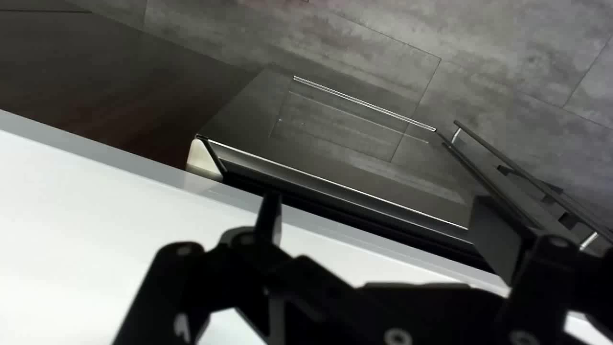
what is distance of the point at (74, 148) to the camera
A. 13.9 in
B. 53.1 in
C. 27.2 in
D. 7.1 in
A
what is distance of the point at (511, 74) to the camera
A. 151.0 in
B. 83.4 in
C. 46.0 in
C
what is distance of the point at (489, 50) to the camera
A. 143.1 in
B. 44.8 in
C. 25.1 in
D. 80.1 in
B
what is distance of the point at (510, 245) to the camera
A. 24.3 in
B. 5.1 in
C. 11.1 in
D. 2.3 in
B
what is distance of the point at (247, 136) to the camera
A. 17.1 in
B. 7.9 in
A
